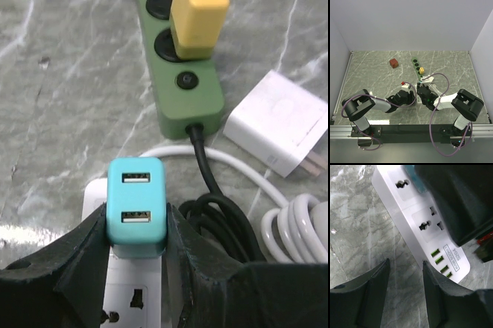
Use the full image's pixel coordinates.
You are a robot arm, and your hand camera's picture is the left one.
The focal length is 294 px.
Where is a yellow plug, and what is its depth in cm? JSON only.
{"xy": [198, 26], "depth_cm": 18.9}
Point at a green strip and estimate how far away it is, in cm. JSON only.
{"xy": [187, 89], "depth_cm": 21.1}
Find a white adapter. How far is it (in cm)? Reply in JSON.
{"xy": [281, 123], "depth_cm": 19.4}
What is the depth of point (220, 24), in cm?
18.9
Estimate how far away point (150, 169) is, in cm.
13.5
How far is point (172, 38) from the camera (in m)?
0.215
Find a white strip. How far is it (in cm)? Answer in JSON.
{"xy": [128, 309], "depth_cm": 15.7}
